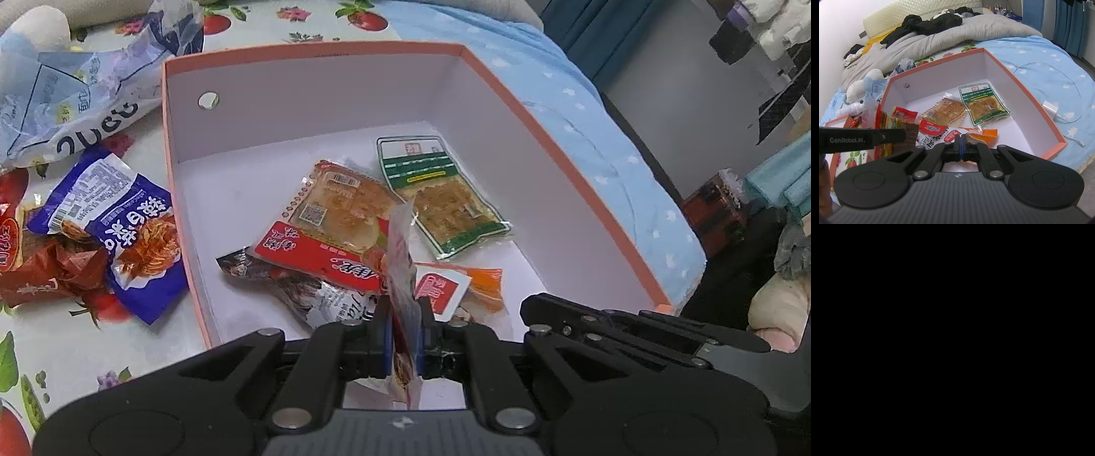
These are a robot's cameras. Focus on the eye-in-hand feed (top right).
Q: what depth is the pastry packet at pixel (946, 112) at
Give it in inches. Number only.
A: 13.4
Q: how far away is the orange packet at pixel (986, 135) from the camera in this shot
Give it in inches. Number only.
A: 10.1
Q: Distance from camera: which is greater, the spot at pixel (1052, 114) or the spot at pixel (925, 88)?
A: spot at pixel (925, 88)
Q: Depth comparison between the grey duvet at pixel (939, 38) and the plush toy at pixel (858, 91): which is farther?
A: grey duvet
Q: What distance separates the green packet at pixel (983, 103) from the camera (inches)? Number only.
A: 13.6
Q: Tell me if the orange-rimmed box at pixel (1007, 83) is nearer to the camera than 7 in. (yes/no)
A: no
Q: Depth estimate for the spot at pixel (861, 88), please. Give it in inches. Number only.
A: 18.0
